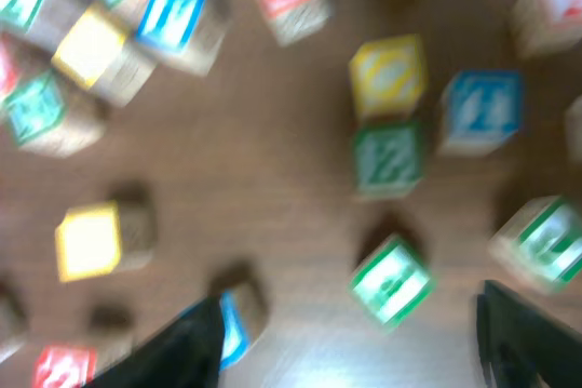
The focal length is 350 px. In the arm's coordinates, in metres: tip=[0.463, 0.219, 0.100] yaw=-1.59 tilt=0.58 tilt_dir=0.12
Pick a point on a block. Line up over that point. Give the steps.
Block: at (545, 243)
Spot straight below the gripper: (355, 288)
Gap right in the image ≈ 0.088 m
Gap up in the image ≈ 0.021 m
Image right, in the arm's axes = (cos(yaw), sin(yaw)) = (cos(-1.59), sin(-1.59)) = (-0.019, -1.000)
Image up, in the arm's axes = (-sin(yaw), cos(yaw)) = (1.000, -0.019)
Move = gap right · image right + gap up · image up = 0.088 · (-0.019, -1.000) + 0.021 · (1.000, -0.019) = (0.019, -0.088) m
Target = tip + move = (0.463, 0.219) + (0.019, -0.088) = (0.482, 0.131) m
Length of the move = √(0.019² + (-0.088)²) = 0.090 m
Lined up before moving (within 0.02 m)? 0.090 ≥ 0.02, so no
